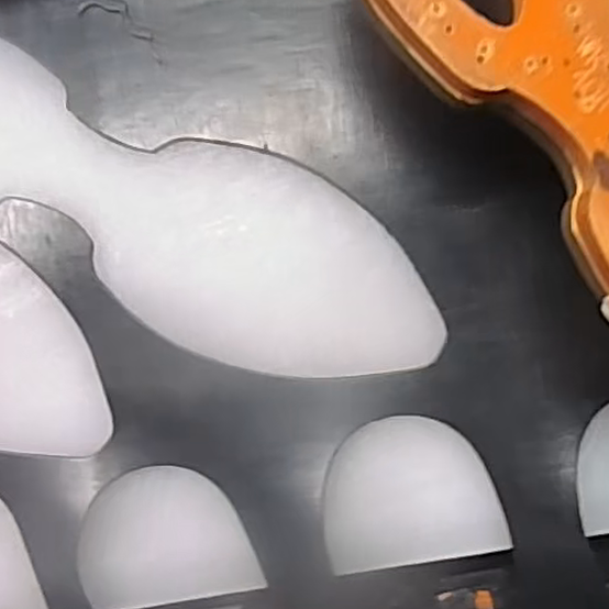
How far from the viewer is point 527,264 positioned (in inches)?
13.07

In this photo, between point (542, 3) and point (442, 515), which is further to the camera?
point (442, 515)

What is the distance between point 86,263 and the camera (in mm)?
337

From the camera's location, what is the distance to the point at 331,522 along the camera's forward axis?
323 millimetres

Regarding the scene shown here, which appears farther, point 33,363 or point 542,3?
point 33,363

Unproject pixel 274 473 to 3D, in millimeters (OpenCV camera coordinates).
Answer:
(-15, 77, 326)

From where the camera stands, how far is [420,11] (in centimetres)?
26.7

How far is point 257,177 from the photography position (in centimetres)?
33.9

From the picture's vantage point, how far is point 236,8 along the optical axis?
342 millimetres

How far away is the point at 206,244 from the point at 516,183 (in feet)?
0.47

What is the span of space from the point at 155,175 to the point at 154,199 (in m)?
0.01

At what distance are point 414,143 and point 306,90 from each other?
0.182 feet

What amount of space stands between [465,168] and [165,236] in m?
0.14

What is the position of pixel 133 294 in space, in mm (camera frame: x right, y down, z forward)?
(-81, -5, 335)

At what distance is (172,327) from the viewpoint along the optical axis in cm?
33.5

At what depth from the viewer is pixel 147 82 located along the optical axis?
34.0 centimetres

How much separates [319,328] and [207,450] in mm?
77

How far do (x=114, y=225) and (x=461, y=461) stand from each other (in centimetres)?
19.3

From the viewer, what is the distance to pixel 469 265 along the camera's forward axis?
33.4 centimetres

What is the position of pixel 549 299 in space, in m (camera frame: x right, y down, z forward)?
(0.108, -0.002, 0.333)
